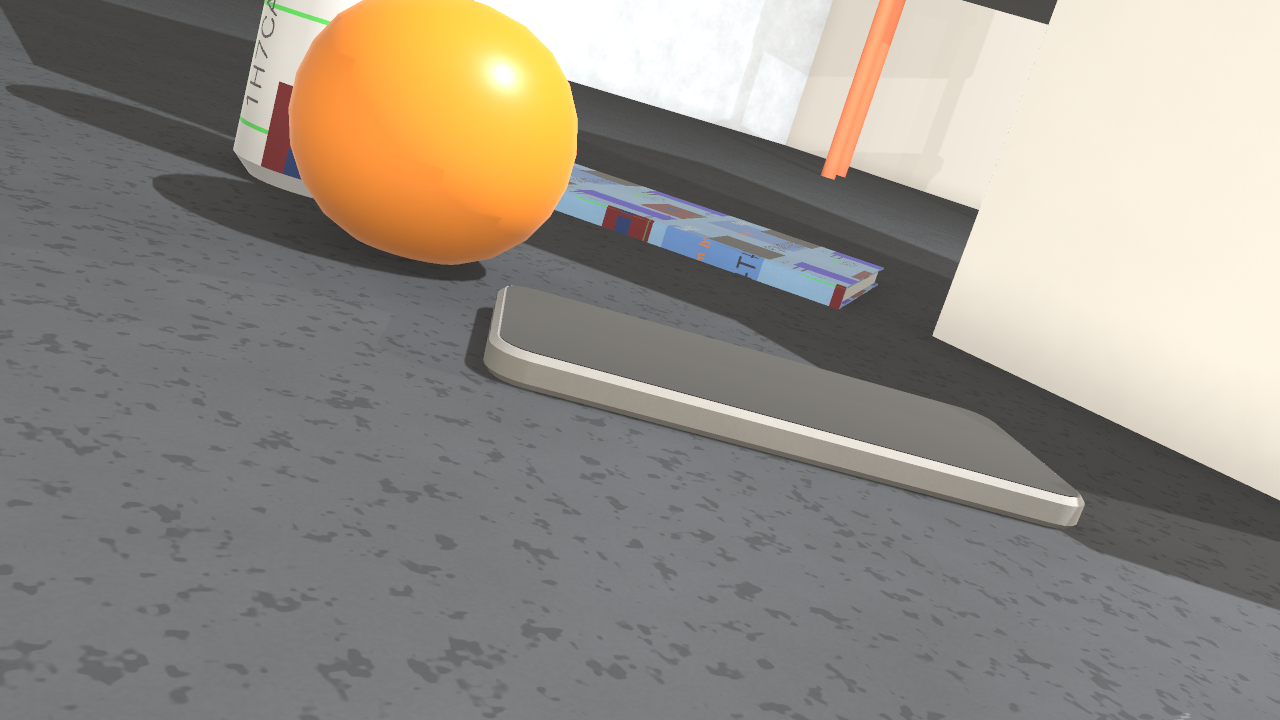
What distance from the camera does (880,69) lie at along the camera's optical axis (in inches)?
97.24

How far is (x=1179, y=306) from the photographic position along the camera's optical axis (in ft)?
1.368

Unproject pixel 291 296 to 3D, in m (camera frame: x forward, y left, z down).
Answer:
(0.259, 0.080, -0.015)

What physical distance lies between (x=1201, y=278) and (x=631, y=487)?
11.67 inches

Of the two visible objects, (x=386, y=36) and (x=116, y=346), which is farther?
(x=386, y=36)

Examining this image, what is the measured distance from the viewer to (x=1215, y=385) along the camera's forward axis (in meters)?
0.403

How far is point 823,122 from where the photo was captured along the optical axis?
413.4 centimetres

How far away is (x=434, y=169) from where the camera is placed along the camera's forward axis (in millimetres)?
295

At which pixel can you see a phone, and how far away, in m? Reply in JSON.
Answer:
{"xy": [769, 405], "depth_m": 0.260}

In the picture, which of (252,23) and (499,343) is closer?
(499,343)

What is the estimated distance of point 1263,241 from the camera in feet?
1.295

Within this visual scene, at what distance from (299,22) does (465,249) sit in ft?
0.357

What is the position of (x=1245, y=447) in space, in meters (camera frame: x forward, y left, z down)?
(0.392, -0.210, 0.030)

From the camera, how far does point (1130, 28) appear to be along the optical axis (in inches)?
17.56

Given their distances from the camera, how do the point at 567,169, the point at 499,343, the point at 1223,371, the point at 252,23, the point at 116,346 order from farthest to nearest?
1. the point at 252,23
2. the point at 1223,371
3. the point at 567,169
4. the point at 499,343
5. the point at 116,346

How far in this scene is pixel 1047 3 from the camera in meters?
2.150

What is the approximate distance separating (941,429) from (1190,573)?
2.59 inches

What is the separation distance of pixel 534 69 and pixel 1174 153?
25.8cm
